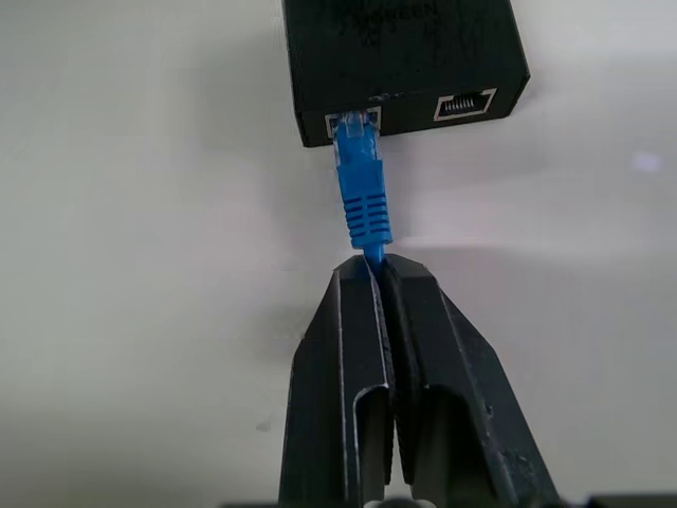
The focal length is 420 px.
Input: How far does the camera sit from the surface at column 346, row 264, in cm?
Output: 8.3 centimetres
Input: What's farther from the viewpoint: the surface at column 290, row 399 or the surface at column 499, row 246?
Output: the surface at column 499, row 246
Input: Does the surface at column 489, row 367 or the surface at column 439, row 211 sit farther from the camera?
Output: the surface at column 439, row 211
